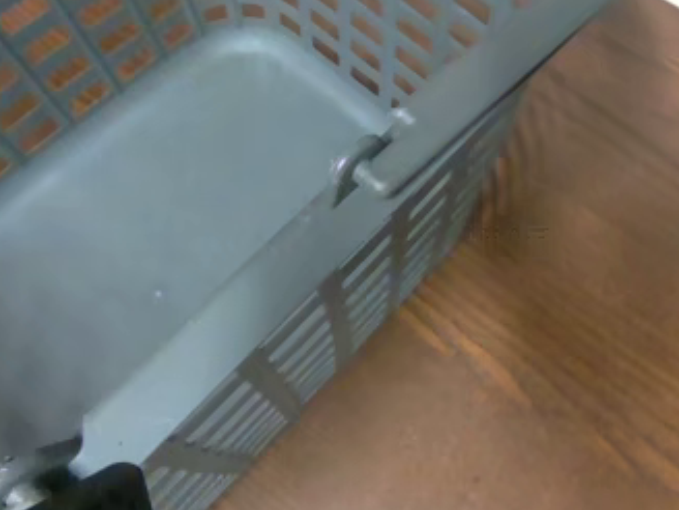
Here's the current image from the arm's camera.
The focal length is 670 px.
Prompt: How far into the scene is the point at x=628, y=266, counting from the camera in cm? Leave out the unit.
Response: 43

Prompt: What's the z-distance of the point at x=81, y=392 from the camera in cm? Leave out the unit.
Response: 43

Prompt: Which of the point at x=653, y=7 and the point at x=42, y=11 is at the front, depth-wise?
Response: point at x=42, y=11

